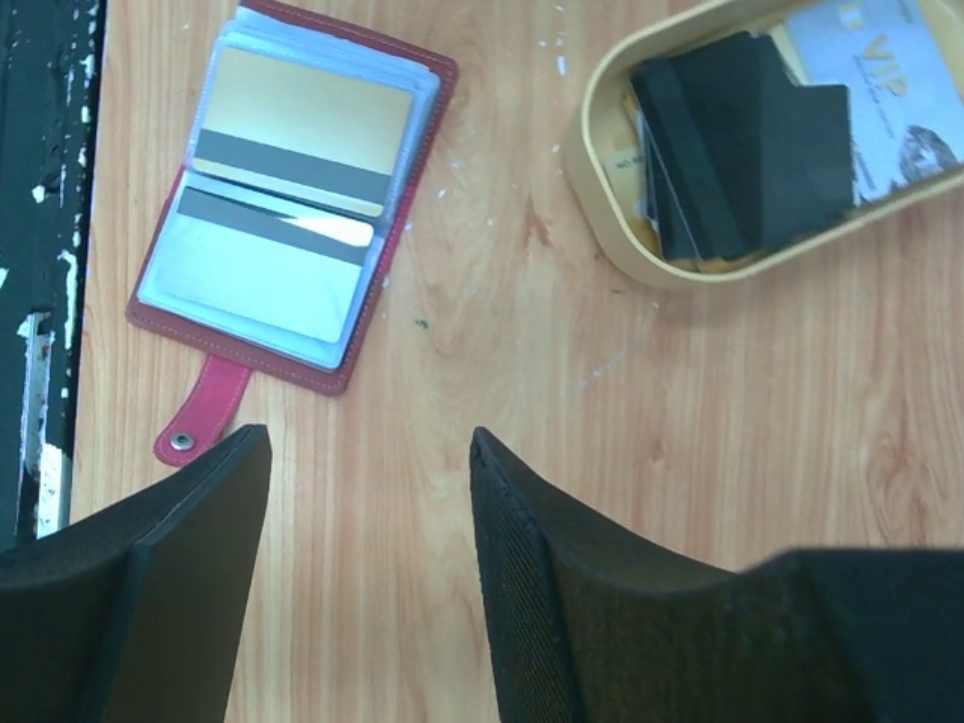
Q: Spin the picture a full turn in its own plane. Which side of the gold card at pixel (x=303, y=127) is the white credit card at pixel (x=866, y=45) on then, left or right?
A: right
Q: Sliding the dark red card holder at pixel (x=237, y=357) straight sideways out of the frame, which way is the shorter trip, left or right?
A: left
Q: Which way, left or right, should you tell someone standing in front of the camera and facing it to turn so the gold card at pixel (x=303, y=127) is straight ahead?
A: right
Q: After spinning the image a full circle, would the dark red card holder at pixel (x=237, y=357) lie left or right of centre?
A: left
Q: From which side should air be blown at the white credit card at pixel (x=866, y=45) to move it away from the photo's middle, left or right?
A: left
